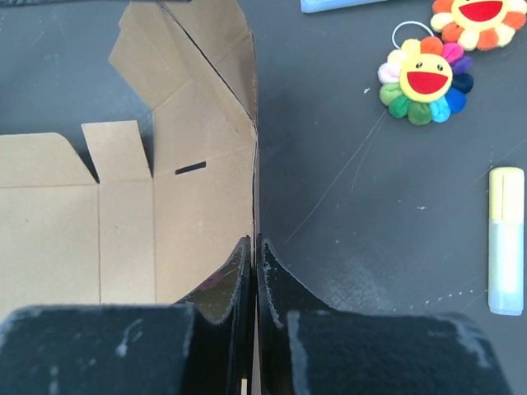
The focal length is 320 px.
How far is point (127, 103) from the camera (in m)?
0.32
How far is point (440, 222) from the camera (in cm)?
27.3
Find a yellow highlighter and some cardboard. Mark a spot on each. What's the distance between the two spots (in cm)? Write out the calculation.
Yellow highlighter: pixel (506, 180), depth ≈ 25.2 cm
Cardboard: pixel (136, 236), depth ≈ 30.2 cm
Difference in the image plane ≈ 31.5 cm
Depth difference = 30.2 - 25.2 = 5.0 cm
Straight-line distance = sqrt(difference in the image plane^2 + depth difference^2) = sqrt(31.5^2 + 5.0^2) = 31.9 cm
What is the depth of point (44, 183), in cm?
30.9
